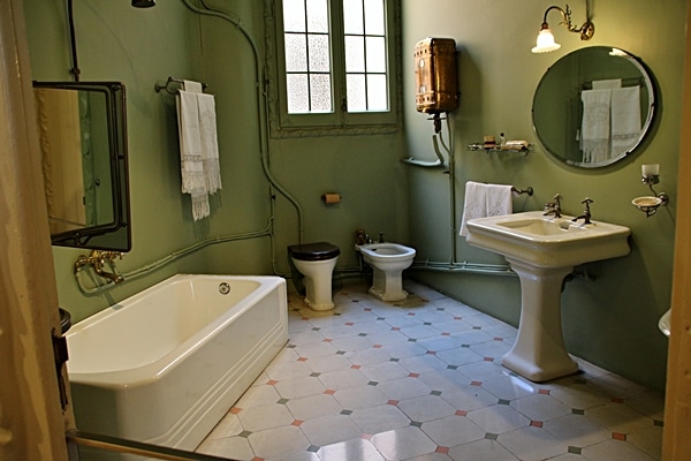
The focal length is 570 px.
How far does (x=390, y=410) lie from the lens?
296cm

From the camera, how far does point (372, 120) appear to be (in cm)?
522

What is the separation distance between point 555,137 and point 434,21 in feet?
5.62

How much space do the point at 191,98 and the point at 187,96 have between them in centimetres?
5

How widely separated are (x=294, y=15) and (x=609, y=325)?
3485 mm

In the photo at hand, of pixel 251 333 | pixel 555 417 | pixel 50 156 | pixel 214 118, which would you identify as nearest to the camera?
pixel 50 156

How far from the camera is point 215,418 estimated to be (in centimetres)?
287

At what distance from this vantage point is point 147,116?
12.1 ft

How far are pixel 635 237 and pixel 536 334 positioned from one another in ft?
2.44

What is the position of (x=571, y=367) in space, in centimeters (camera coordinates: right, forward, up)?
(130, 327, -78)

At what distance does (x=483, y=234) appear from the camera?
3.35 meters

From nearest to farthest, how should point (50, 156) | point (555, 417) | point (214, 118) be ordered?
point (50, 156)
point (555, 417)
point (214, 118)

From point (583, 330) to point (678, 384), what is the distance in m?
2.95

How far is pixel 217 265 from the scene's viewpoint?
463 centimetres

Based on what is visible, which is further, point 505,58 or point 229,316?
point 505,58

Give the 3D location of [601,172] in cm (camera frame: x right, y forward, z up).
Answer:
(143, 318, 32)

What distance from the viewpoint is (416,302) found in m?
4.77

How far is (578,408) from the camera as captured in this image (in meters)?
2.91

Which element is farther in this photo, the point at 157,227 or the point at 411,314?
the point at 411,314

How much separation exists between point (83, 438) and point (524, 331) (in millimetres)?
2809

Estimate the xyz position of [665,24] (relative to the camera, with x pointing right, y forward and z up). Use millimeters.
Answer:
(1547, 2760, 995)

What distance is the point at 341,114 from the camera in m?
5.10

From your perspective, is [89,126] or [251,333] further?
[251,333]
